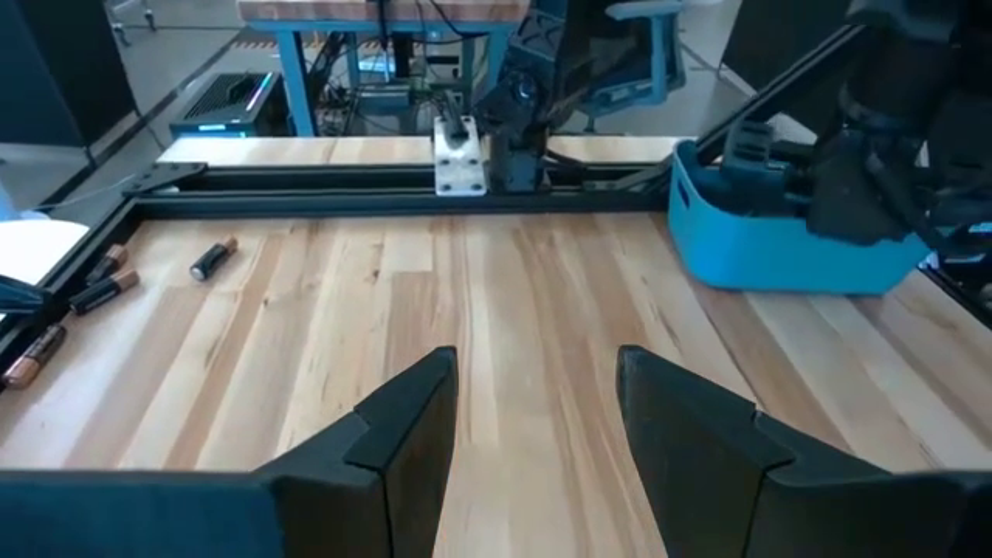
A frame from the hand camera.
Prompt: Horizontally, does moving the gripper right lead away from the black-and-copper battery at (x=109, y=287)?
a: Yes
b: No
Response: a

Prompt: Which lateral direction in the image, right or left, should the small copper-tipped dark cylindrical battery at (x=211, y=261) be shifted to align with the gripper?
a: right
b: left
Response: a

